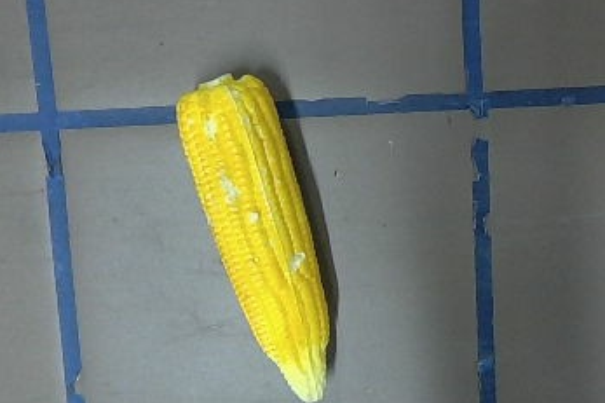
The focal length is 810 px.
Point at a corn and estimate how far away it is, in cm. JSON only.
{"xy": [232, 138], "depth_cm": 40.8}
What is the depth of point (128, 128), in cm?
45.3
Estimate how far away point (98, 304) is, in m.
0.46
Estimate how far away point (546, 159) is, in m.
0.47
